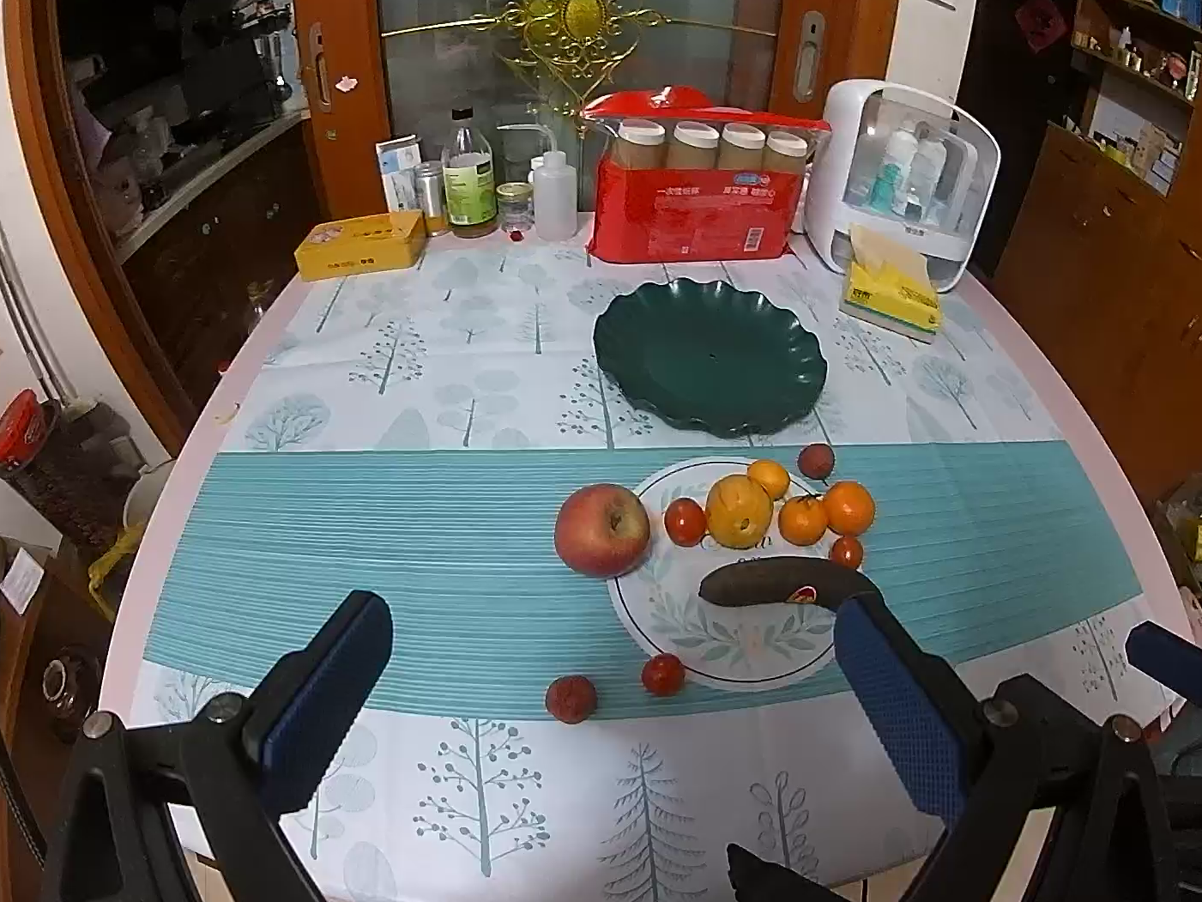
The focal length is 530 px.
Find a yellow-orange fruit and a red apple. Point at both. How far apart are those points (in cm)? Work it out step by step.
Yellow-orange fruit: pixel (739, 510), depth: about 37.0 cm
Red apple: pixel (602, 531), depth: about 34.4 cm
Gap across the image: about 9.9 cm
Depth gap = 37.0 - 34.4 = 2.6 cm
Distance = sqrt(gap across the image^2 + depth gap^2) = sqrt(9.9^2 + 2.6^2) = 10.2 cm
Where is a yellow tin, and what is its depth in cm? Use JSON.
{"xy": [362, 244], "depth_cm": 63.8}
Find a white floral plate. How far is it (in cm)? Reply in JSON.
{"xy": [731, 643], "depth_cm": 34.7}
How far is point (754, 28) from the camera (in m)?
0.606
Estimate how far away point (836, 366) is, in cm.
55.5
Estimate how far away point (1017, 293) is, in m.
1.782
